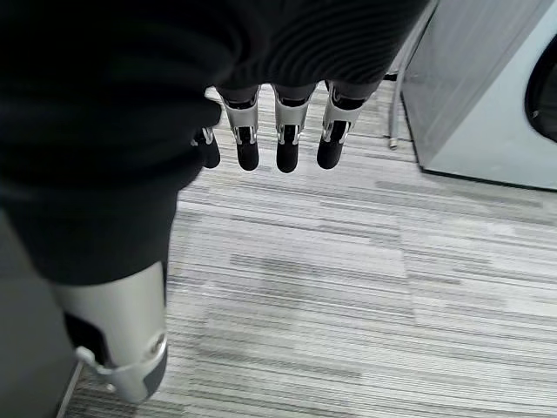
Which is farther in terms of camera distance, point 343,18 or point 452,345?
point 452,345

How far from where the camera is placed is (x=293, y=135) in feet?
0.617

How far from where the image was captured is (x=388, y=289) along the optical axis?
650mm

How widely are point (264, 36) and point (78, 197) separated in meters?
0.053

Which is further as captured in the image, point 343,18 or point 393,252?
point 393,252

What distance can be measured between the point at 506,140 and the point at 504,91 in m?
0.158

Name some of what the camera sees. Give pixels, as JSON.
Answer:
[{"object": "grey appliance", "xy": [496, 97]}]

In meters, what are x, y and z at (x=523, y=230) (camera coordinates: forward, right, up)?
(0.767, 0.731, -0.023)

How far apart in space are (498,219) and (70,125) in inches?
40.03

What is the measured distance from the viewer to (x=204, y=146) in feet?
0.496

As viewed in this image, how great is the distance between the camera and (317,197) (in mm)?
788

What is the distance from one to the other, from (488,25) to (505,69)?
0.167 m

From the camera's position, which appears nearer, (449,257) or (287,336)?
(287,336)

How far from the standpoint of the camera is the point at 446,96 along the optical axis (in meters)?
0.791

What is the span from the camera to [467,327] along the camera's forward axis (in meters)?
0.614

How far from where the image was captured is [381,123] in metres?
0.985

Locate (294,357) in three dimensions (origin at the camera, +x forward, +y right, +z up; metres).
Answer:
(0.556, 0.061, -0.275)

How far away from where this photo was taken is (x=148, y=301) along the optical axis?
0.068m
